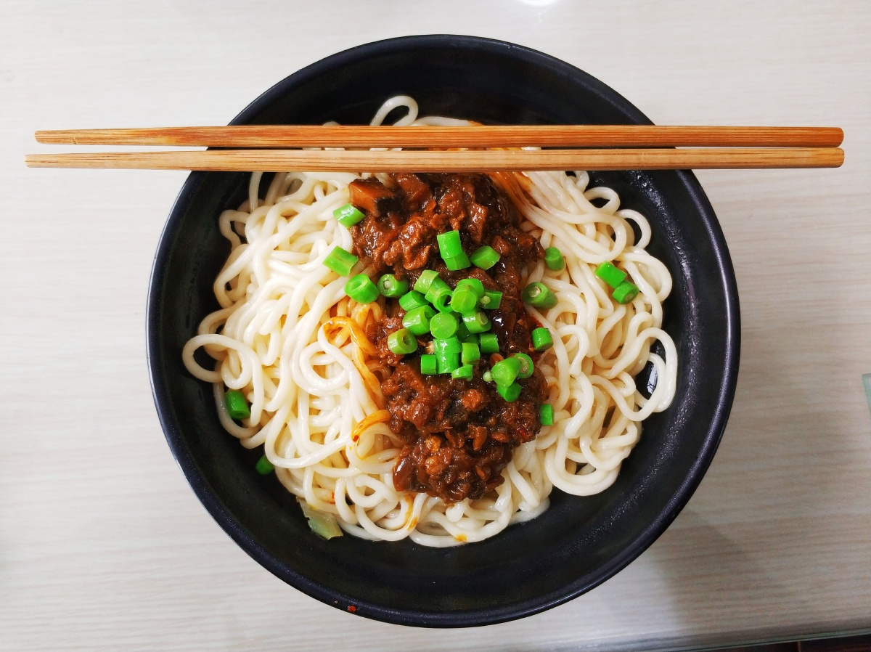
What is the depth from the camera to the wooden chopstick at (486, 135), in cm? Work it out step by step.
Edges: (34, 135), (845, 135)
Physical span parallel to the image plane ~ 23.9 cm
Span in pixels = 845 - 34 = 811 px
Focal length ~ 680 px
Depth = focal length * physical span / span in pixels = 680 * 23.9 / 811 = 20.0 cm
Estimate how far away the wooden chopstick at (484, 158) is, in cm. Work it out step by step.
Edges: (25, 158), (845, 158)
Physical span parallel to the image plane ~ 24.1 cm
Span in pixels = 845 - 25 = 820 px
Depth = focal length * physical span / span in pixels = 680 * 24.1 / 820 = 20.0 cm
